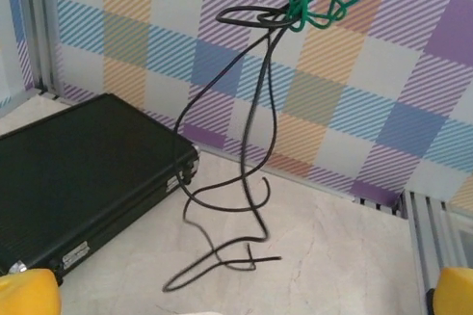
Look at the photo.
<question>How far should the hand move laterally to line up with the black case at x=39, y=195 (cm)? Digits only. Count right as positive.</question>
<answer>-23.9</answer>
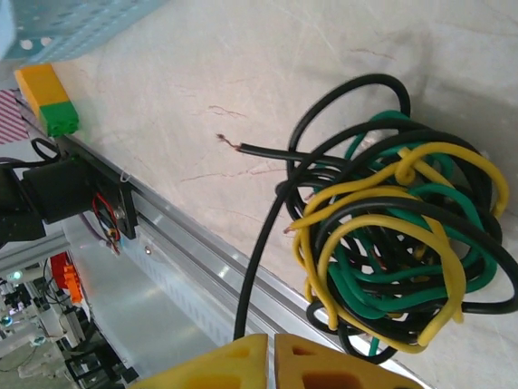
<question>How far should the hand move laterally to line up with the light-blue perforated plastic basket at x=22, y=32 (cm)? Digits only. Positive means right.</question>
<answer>-10.1</answer>
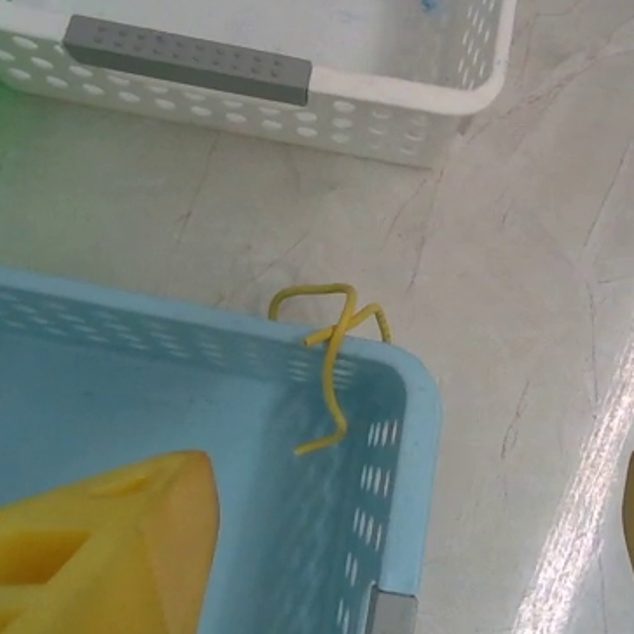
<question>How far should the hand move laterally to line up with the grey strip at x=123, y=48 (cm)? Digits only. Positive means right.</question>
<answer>-9.4</answer>
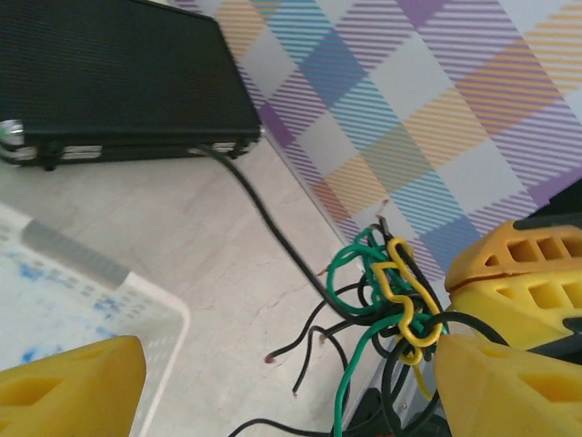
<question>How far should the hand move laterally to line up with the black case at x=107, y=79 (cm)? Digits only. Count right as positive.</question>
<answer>-18.7</answer>
